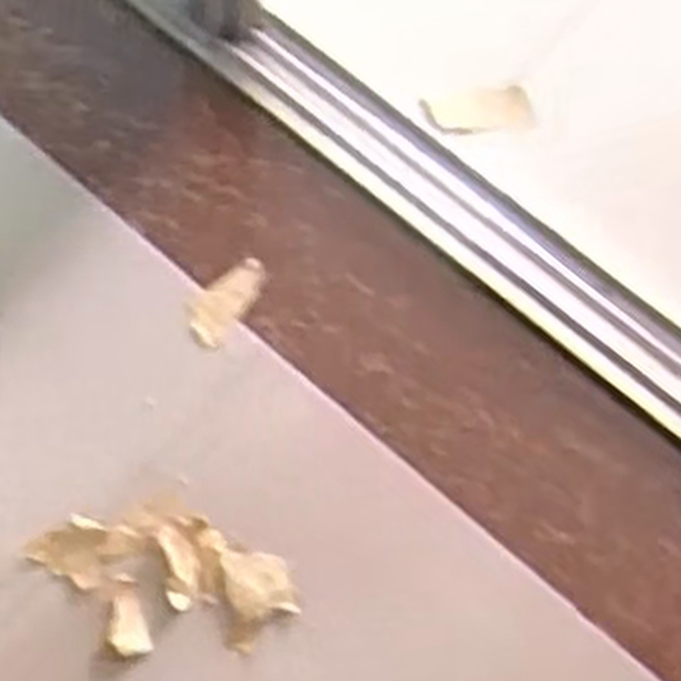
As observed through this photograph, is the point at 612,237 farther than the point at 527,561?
Yes

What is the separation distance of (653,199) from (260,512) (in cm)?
52.6

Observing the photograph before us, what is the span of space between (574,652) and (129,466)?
1.521ft

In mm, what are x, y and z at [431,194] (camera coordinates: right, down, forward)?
(94, -152, 1314)

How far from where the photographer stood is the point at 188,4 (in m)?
1.352

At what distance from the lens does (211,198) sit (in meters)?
1.308

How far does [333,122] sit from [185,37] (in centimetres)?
19.2

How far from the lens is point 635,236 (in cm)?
135.7

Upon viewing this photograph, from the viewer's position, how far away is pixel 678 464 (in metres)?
1.268

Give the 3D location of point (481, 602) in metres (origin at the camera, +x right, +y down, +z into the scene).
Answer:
(0.133, 0.250, 1.220)

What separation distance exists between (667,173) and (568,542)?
0.401 metres

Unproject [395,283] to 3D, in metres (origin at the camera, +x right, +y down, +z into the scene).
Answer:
(0.055, -0.058, 1.285)

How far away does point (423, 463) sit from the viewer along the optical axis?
49.72 inches

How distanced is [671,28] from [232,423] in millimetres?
605

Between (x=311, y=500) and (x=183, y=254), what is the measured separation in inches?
11.30

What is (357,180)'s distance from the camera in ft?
4.328

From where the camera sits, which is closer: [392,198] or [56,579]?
[56,579]

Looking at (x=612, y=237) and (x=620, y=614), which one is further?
(x=612, y=237)

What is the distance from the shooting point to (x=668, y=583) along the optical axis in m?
1.232

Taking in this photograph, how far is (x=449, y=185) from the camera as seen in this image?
132.7 cm

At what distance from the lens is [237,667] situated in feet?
3.924
